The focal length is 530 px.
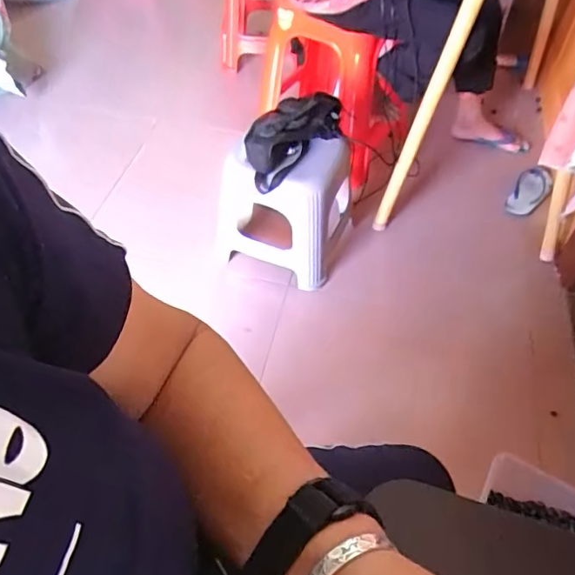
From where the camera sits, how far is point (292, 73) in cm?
200.3

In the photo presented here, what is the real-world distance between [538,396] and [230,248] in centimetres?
91.7

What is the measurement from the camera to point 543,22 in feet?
5.222

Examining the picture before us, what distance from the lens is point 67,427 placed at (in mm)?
199

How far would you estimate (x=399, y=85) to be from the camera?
4.849 feet

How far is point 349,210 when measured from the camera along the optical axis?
5.448 feet

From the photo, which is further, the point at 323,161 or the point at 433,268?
the point at 433,268

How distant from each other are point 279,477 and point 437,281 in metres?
1.421

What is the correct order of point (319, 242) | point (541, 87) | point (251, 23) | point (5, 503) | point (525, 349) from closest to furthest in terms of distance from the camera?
point (5, 503), point (319, 242), point (525, 349), point (541, 87), point (251, 23)

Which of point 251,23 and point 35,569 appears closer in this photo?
point 35,569

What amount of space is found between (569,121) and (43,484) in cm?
126.7

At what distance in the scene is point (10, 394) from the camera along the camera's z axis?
185mm

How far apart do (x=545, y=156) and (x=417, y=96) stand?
16.20 inches

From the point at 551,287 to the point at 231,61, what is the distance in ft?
4.632

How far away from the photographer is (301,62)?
74.80 inches

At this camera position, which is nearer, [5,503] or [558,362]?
[5,503]

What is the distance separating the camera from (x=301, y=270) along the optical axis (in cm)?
134.4

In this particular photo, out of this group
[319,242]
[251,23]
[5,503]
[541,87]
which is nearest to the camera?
[5,503]

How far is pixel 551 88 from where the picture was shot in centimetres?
184.5

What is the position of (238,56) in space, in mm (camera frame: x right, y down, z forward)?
(-193, -915, 2075)

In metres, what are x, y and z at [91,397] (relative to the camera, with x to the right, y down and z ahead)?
(-0.078, 0.044, 0.212)

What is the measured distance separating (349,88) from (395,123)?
0.609 ft

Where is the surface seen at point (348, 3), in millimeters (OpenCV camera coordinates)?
(149, -695, 1279)
